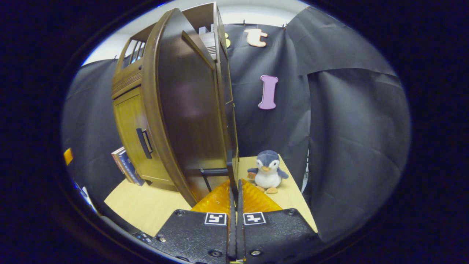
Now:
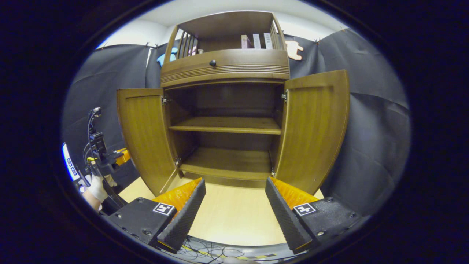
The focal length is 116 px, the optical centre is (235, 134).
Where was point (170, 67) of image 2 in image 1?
[117, 78]
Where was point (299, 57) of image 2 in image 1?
[263, 43]
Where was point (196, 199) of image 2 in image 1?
on the gripper
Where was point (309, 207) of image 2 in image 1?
on the gripper
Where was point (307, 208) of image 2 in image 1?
on the gripper
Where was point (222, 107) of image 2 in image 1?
hidden
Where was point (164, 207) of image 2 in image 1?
on the gripper
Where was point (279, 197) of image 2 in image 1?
on the gripper
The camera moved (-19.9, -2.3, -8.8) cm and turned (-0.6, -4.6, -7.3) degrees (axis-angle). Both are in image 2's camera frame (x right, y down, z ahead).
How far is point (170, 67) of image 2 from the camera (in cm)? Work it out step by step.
Same point in image 1: (117, 78)
Lens distortion: too large to triangulate
Depth ~ 37.1 cm
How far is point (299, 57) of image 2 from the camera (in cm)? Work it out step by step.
Same point in image 1: (263, 43)
Lens distortion: too large to triangulate
Depth ~ 71.0 cm
